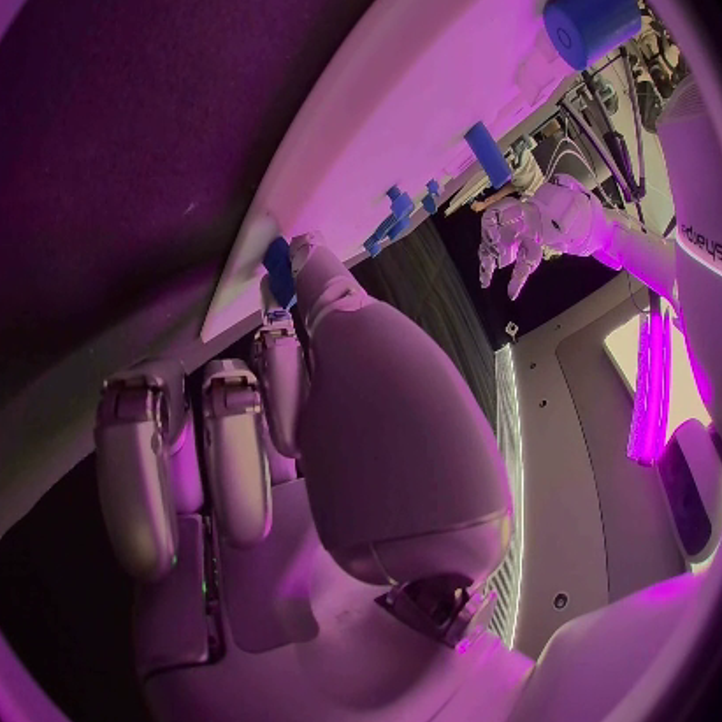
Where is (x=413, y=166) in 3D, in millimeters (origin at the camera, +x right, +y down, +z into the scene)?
(34, -92, 121)

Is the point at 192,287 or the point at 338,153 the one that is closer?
the point at 338,153

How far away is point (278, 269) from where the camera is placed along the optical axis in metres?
0.11

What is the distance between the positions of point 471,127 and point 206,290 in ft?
0.61

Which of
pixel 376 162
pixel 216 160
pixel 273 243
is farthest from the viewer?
pixel 273 243

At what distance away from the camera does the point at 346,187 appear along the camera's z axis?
0.09 meters

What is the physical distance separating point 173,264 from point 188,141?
0.05 meters

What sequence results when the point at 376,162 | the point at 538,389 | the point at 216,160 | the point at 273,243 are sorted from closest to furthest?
the point at 216,160 < the point at 376,162 < the point at 273,243 < the point at 538,389

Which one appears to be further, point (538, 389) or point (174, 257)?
point (538, 389)

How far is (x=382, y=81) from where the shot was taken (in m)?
0.05

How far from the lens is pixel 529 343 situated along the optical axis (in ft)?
7.96

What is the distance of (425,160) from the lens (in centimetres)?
12.6

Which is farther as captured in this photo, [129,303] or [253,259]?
[253,259]

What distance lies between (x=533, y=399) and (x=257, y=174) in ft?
8.07

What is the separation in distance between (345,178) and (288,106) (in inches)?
1.18

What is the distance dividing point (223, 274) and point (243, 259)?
0.01 meters

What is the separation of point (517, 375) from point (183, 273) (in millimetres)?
2806

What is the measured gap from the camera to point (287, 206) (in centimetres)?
7.5

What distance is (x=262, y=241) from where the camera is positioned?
104 mm

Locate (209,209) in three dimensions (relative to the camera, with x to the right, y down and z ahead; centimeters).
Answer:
(-5.4, -4.3, 6.7)

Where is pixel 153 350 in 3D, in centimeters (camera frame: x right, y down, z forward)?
(-12.5, -0.3, 10.9)

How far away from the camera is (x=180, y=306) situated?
0.328 feet

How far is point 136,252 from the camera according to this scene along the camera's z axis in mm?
51
